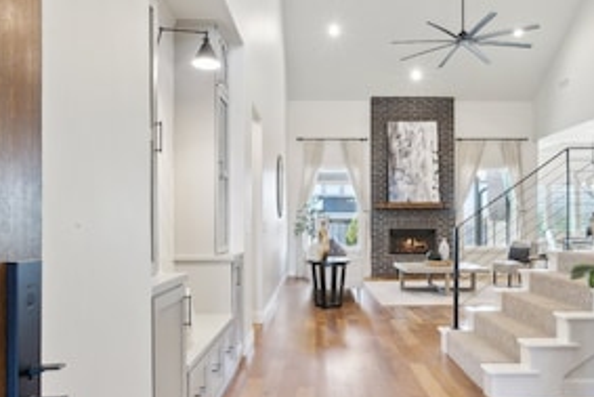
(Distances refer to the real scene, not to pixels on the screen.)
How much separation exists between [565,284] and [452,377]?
1.02m

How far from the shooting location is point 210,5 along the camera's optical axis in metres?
3.41

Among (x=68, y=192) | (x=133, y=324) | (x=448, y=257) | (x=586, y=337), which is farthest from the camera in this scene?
(x=448, y=257)

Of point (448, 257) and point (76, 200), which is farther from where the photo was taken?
point (448, 257)

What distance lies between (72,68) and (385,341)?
3908mm

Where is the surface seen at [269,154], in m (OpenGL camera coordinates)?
(-0.32, 0.55, -6.78)

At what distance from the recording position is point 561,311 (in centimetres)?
315

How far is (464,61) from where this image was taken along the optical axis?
29.6ft

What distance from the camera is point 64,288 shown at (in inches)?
49.2

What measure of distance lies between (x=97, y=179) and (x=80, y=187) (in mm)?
100

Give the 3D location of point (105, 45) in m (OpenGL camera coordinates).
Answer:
(-0.54, 0.44, -1.55)

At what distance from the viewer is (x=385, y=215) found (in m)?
9.50

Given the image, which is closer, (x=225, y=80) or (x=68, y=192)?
(x=68, y=192)

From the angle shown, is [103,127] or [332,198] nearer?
[103,127]

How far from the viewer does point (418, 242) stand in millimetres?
9442

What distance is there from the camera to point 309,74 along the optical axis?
9.50m

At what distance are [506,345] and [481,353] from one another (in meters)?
0.18

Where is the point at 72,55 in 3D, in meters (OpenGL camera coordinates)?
(-0.56, 0.35, -1.35)

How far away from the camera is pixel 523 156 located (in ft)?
31.8

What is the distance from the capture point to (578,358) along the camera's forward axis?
296 cm

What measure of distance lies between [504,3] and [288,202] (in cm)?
504

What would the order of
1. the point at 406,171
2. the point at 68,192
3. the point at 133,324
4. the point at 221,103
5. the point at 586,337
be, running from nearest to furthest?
the point at 68,192 → the point at 133,324 → the point at 586,337 → the point at 221,103 → the point at 406,171

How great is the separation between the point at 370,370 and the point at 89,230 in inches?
110
